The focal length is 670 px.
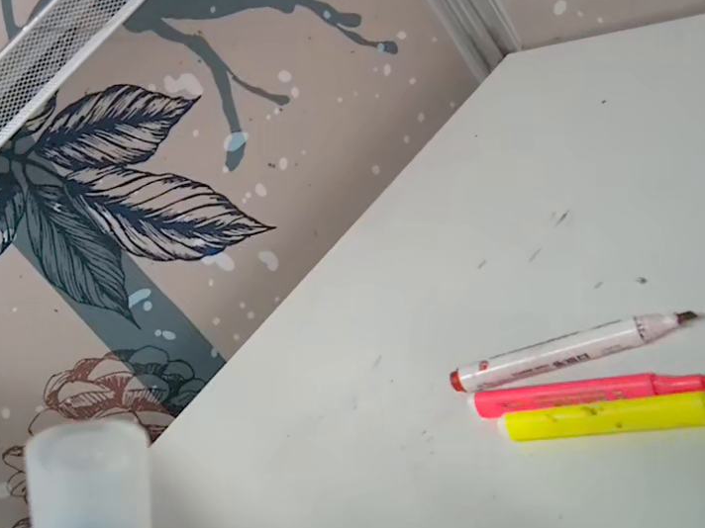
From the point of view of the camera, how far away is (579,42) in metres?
0.76

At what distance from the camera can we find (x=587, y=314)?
0.49m

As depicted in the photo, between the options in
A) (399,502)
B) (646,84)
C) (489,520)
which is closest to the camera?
(489,520)

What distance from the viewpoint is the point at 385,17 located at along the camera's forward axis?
828mm

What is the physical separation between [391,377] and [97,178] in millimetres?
357

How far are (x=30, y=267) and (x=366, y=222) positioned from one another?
35.6 cm

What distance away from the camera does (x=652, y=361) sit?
44.0 cm

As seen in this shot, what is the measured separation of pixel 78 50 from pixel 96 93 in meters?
0.08

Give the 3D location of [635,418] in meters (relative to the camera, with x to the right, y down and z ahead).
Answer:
(0.133, 0.075, 0.406)

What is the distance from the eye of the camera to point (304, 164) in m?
0.80

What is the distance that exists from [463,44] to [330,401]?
0.49 m

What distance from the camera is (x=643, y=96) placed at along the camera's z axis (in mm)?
631

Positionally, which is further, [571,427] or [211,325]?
[211,325]

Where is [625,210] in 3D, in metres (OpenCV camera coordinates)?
(0.171, -0.033, 0.547)

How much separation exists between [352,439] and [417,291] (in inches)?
5.65

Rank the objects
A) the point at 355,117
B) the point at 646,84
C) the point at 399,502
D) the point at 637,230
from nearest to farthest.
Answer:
the point at 399,502 → the point at 637,230 → the point at 646,84 → the point at 355,117

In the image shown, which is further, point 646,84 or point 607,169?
point 646,84

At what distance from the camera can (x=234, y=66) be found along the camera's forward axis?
2.423ft

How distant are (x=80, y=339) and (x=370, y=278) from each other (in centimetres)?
30.6

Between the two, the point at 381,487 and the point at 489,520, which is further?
the point at 381,487

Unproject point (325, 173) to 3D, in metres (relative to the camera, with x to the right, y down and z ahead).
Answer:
(-0.037, -0.097, 0.812)

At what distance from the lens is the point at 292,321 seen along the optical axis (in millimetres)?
685

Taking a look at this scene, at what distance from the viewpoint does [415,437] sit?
48.7 centimetres
